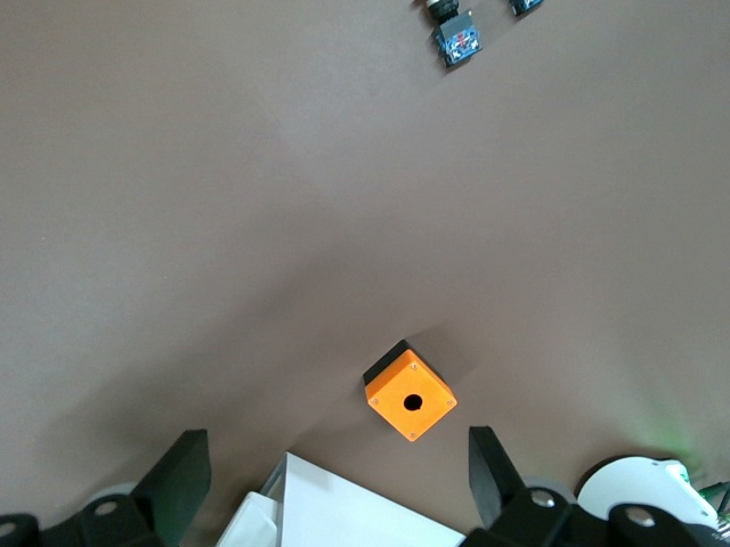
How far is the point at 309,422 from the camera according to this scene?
56.1cm

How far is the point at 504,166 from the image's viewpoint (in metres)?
0.499

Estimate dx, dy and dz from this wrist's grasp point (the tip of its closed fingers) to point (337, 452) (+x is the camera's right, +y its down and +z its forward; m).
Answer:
(-0.029, 0.173, 0.412)

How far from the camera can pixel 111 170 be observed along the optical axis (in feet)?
1.507

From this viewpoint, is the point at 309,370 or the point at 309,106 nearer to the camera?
the point at 309,106

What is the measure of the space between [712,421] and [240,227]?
0.699 metres

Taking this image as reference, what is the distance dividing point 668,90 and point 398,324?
40.7 cm

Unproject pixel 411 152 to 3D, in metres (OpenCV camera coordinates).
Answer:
(0.048, -0.135, 0.484)

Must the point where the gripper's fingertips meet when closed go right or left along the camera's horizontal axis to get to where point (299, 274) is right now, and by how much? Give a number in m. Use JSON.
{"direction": "left", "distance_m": 0.068}

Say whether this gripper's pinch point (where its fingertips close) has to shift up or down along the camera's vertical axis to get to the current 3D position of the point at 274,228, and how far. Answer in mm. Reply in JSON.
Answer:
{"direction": "up", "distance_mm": 112}

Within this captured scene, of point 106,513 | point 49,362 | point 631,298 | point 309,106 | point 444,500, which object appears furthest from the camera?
point 444,500

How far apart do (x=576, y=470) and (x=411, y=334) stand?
330 millimetres

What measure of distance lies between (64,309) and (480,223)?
48.4 centimetres

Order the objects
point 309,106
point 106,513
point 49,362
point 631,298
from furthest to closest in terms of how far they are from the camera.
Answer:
point 631,298
point 49,362
point 309,106
point 106,513

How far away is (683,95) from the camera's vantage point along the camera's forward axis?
0.497m

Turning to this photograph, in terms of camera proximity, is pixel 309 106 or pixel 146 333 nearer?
pixel 309 106

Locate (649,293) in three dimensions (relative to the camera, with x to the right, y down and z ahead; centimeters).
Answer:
(36.1, 2.3, 56.0)

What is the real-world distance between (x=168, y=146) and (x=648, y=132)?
1.756 feet

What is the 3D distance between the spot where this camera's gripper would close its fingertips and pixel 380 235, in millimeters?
359

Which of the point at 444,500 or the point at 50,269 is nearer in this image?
the point at 50,269

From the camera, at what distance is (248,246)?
19.48 inches

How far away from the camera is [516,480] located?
115 millimetres

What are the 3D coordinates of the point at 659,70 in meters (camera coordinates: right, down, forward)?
(0.326, -0.229, 0.487)

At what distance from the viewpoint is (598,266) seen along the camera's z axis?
543 millimetres

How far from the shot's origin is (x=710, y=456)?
2.107 feet

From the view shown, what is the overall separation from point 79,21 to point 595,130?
0.548 metres

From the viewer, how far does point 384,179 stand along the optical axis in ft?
1.606
